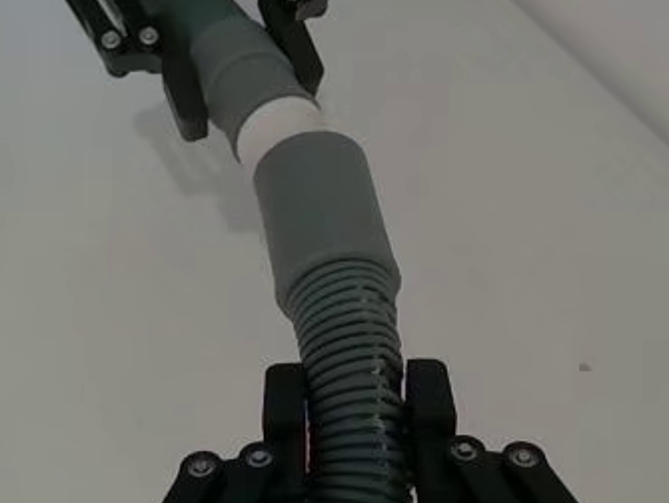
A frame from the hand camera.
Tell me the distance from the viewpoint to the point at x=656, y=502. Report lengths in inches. 12.0 in
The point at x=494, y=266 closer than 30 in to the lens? yes
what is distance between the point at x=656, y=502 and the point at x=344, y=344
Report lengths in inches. 8.0 in
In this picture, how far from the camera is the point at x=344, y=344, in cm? 16.6 cm
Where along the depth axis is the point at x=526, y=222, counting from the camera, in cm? 38.9 cm
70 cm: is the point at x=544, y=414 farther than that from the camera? no
